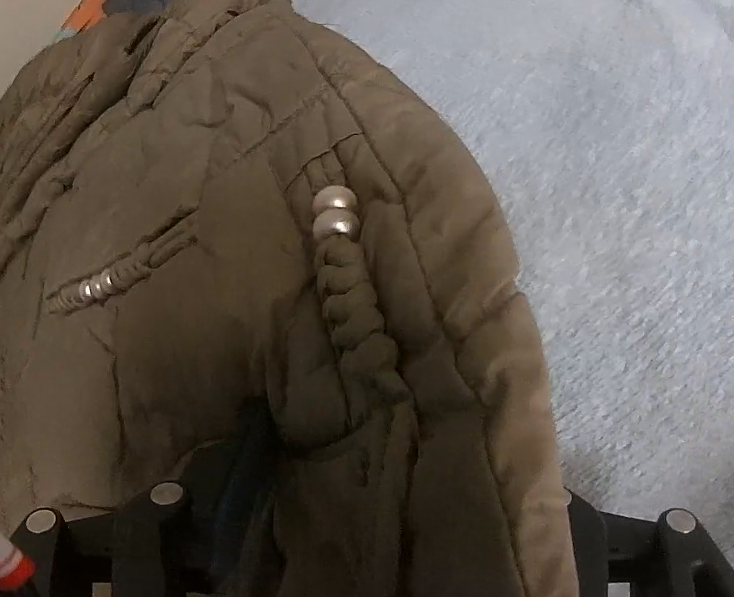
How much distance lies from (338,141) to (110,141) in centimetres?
23.4

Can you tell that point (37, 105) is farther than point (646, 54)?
Yes

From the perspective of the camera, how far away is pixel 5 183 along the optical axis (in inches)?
11.54

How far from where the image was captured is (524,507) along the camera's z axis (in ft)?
0.21

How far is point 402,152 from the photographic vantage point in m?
0.10

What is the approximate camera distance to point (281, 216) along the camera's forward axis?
4.69 inches

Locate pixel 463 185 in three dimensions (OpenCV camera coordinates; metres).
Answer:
(0.022, -0.025, 0.096)

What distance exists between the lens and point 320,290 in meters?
0.10

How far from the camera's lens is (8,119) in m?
0.35

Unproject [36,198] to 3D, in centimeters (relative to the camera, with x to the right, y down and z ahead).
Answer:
(-27.1, -8.1, 28.3)

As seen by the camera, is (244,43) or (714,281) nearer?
(714,281)

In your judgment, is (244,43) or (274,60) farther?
(244,43)

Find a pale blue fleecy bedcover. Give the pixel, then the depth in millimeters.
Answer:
(691, 229), 94 millimeters

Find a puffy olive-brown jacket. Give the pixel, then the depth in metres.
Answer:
(221, 243), 0.129 metres

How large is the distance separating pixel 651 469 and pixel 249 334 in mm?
107

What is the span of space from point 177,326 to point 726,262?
0.526 ft

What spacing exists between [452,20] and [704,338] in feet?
0.55

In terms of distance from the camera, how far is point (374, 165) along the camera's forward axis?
10.6 cm

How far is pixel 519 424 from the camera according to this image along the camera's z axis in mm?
71
